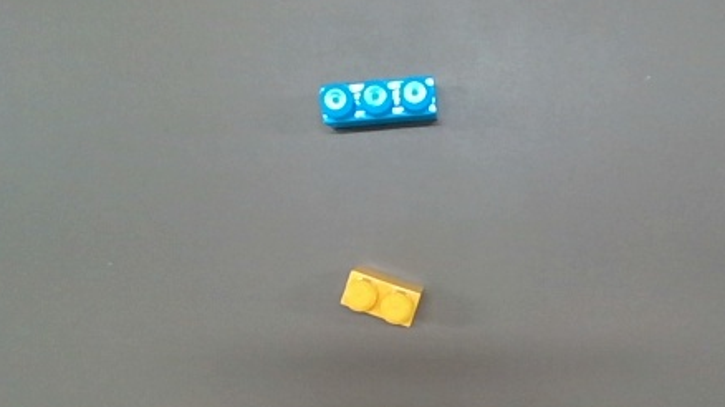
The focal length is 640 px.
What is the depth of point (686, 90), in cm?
56.5
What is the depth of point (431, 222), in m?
0.576
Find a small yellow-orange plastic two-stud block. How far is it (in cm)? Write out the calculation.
Position in the image: (376, 295)
Edge pixels: (346, 284), (416, 308)
Size in pixels = sqrt((416 - 346)^2 + (308 - 284)^2) = 74 px
Real size: about 6.2 cm
Distance = focal length * real size / size in pixels = 640 * 6.2 / 74 = 53.6 cm
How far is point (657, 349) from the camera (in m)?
0.586
